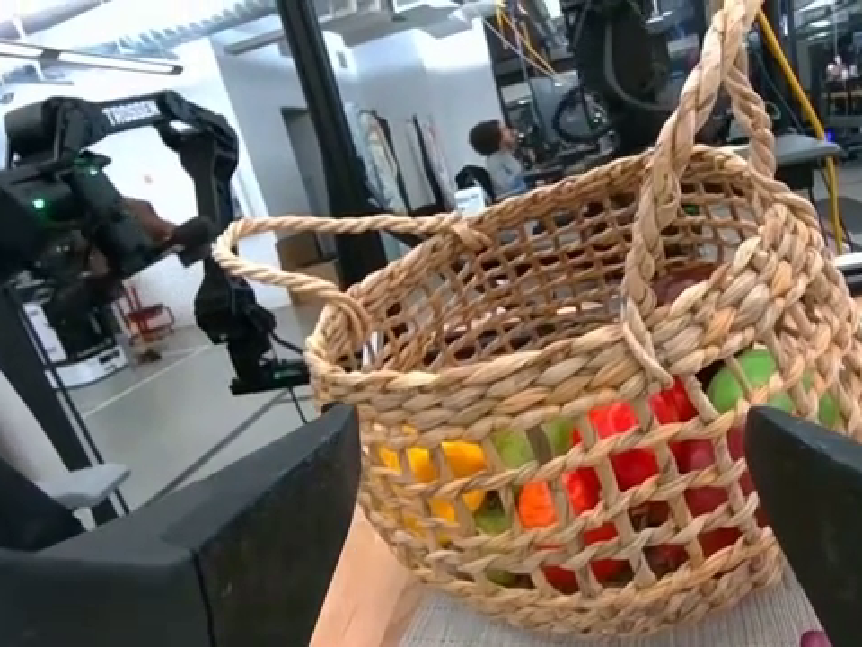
(1) fingertips to the basket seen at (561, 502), forward component along the gripper's pointing direction only?
A. 111 mm
B. 70 mm
Solution: B
(2) How much higher or lower than the tool line is the basket, as seen by the wrist camera?
A. 71 mm down
B. 71 mm up
Solution: A
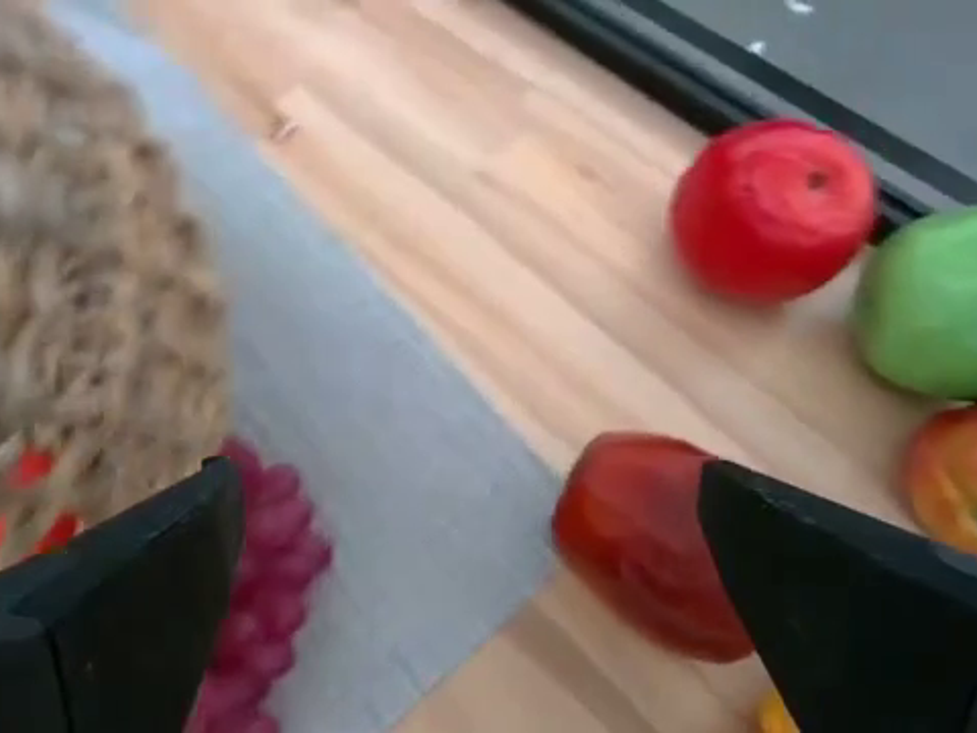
(3) fingertips to the green pear seen at (965, 298), forward component along the gripper's pointing direction only?
A. 82 mm
B. 148 mm
Solution: B
(4) How much higher or lower than the tool line is the red fruit seen at (776, 194), as seen by the wrist camera?
A. 29 mm down
B. 29 mm up
Solution: B
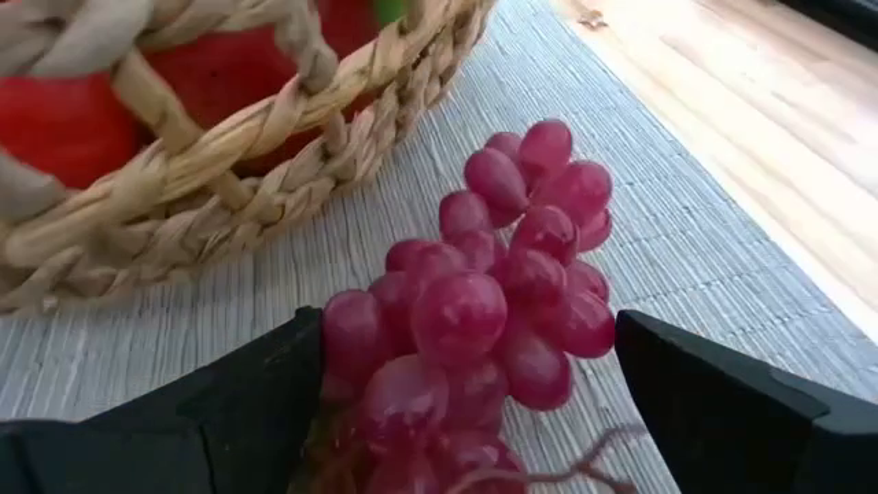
(5) How much higher or lower than the tool line is the fruit seen at (458, 310), as seen by the wrist camera? Measure in millimeters. Roughly is fine.
Solution: 14 mm up
